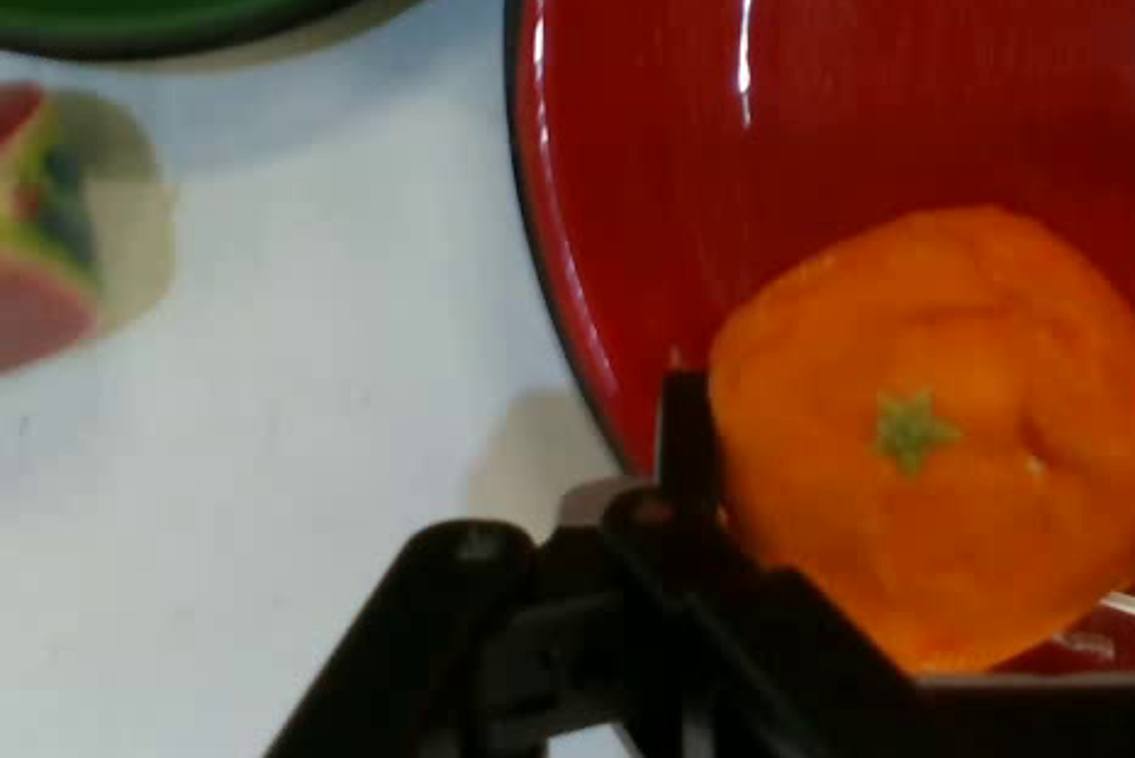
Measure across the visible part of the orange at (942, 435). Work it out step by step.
True size ≈ 5.0 cm
Opposite edges: (822, 255), (1067, 622)
Size in the image = √((1067 − 822)² + (622 − 255)²) = 441 px
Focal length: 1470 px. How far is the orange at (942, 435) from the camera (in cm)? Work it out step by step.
Distance from the camera = focal length × true size ÷ size in the image = 1470 × 5.0 ÷ 441 = 16.7 cm
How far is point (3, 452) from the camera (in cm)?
30.0
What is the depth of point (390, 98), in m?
0.279
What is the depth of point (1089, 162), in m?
0.248
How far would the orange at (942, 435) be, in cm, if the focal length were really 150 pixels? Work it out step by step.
Distance from the camera = focal length × true size ÷ size in the image = 150 × 5.0 ÷ 441 = 1.7 cm
